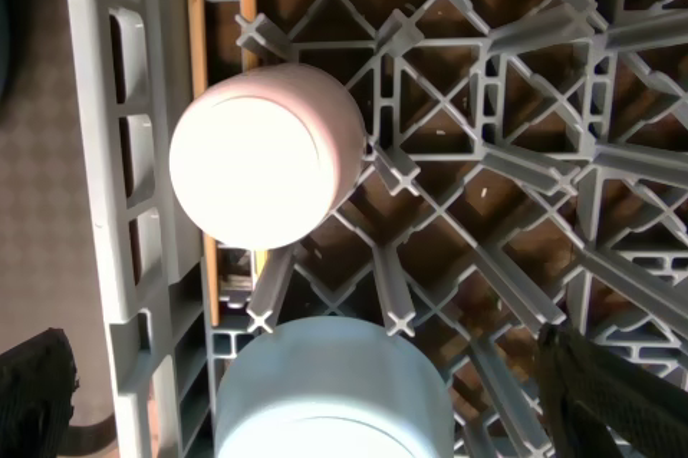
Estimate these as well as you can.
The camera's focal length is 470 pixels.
the move, not forward, that aims the claw at the upturned light-blue bowl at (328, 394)? A rough figure will do.
Answer:
Roughly 13 millimeters right and 76 millimeters down.
Up or down relative to the camera picture to get the arm pointing at the pale pink cup?
Answer:
Shift up, then it points at the pale pink cup.
From where this photo was taken, how far away is the pale pink cup? A rough figure will do.
Answer:
Depth: 147 millimeters.
Sideways move to line up with the pale pink cup, please. A rough figure will do.
Answer:
9 millimeters left to line up with the pale pink cup.
Measured only along the gripper's pointing direction, how far away from the fingertips is the upturned light-blue bowl? A rough figure will do.
Answer:
64 millimeters along the approach axis.
